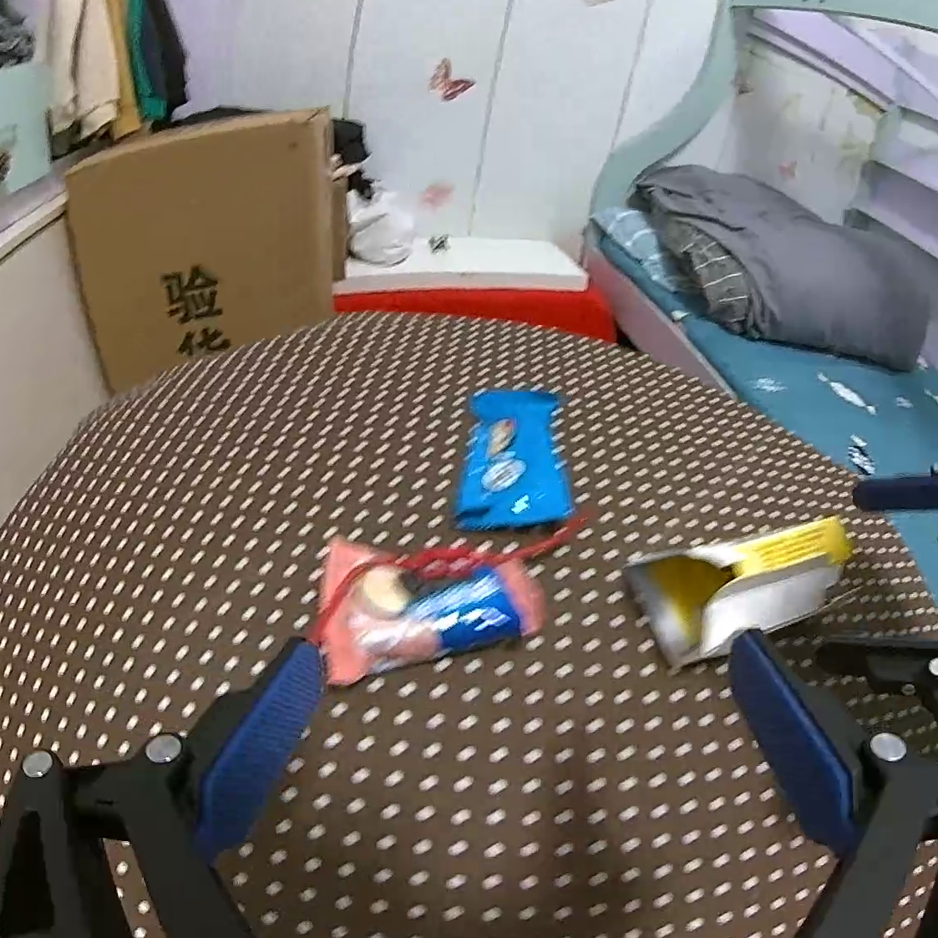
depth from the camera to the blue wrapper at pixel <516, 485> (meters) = 0.250
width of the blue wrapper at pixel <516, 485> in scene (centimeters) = 4.9
